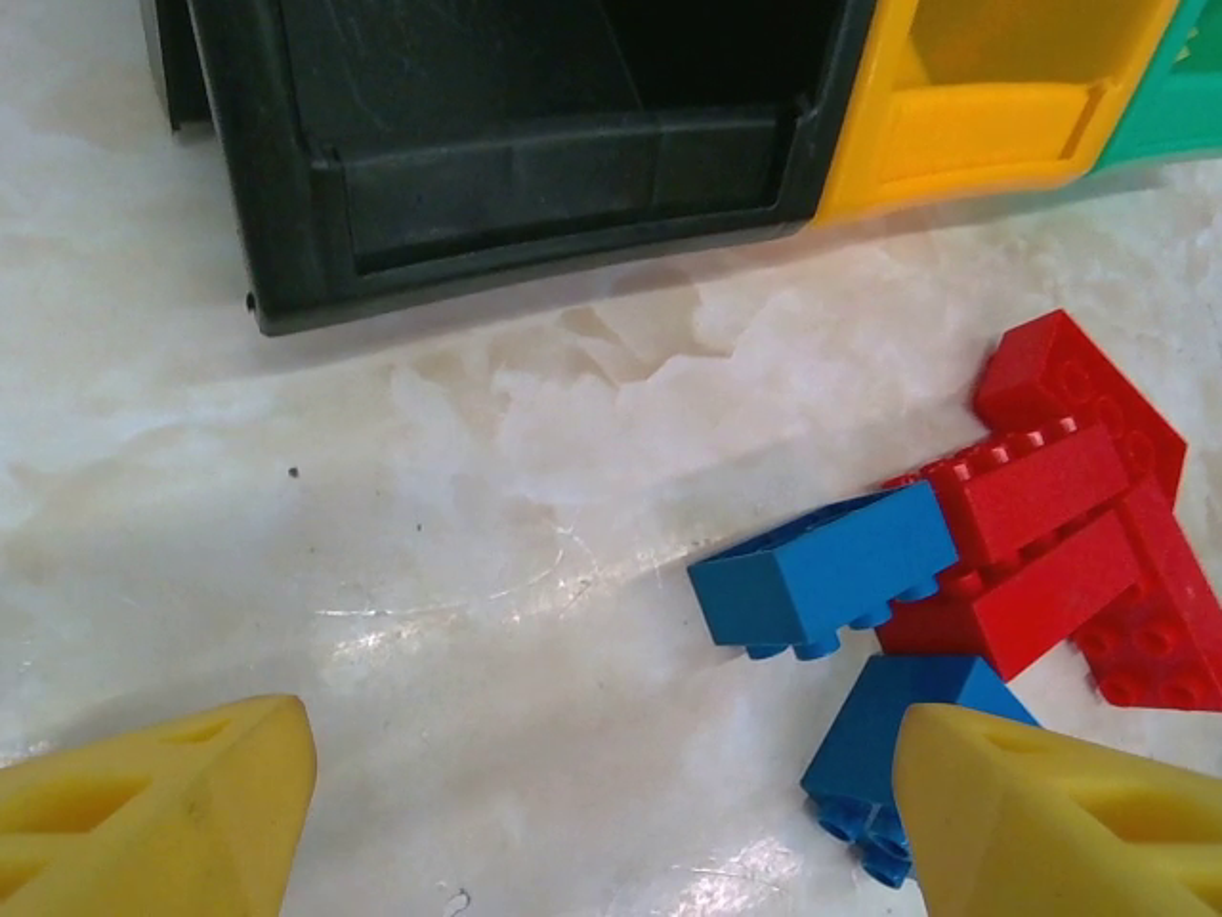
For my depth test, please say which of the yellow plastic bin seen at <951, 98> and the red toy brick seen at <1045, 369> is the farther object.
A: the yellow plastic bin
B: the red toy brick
B
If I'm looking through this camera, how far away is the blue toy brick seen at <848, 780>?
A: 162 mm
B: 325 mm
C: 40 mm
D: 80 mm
A
